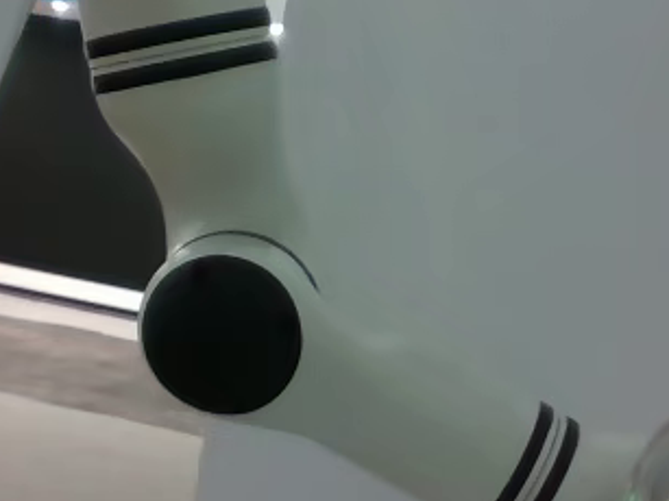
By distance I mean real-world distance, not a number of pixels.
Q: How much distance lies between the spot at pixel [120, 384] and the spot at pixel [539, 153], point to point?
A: Around 3.87 meters.
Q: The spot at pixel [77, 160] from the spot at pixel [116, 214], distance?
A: Around 0.24 meters.
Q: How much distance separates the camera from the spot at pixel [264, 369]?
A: Around 0.48 meters.
